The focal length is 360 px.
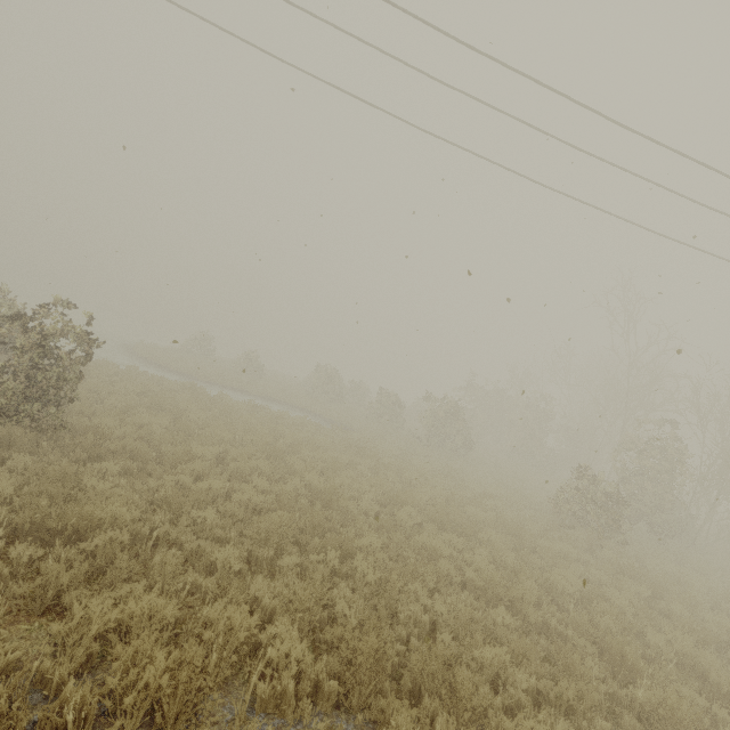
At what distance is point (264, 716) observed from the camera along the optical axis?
3.82 m

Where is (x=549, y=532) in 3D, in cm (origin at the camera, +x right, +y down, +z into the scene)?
(625, 567, 1238)

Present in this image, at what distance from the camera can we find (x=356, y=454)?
15789mm

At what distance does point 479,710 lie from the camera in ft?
13.8

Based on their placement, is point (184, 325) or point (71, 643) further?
point (184, 325)

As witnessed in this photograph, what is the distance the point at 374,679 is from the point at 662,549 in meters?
14.5

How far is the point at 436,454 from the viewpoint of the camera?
20.7 metres

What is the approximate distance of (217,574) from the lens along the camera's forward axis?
5.50 meters

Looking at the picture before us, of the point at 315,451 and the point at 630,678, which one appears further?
the point at 315,451

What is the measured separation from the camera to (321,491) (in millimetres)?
10219

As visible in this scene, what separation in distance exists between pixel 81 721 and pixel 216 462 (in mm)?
7227

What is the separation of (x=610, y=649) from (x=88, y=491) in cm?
993

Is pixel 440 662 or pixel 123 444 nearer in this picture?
pixel 440 662

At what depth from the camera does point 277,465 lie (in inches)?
436

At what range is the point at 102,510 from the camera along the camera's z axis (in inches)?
229

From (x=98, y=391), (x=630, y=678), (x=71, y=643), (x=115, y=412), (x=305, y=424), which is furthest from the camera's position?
(x=305, y=424)

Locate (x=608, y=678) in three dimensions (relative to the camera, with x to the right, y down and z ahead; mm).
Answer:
(3946, 5073, 5914)

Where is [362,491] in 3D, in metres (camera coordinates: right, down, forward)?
(-0.09, 3.86, 11.19)

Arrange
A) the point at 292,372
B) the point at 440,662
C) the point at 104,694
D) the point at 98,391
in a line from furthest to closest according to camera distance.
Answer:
the point at 292,372, the point at 98,391, the point at 440,662, the point at 104,694

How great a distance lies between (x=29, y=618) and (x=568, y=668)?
295 inches

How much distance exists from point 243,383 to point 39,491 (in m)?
19.8

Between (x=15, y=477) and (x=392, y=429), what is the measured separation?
66.1ft

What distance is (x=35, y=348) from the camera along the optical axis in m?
7.64
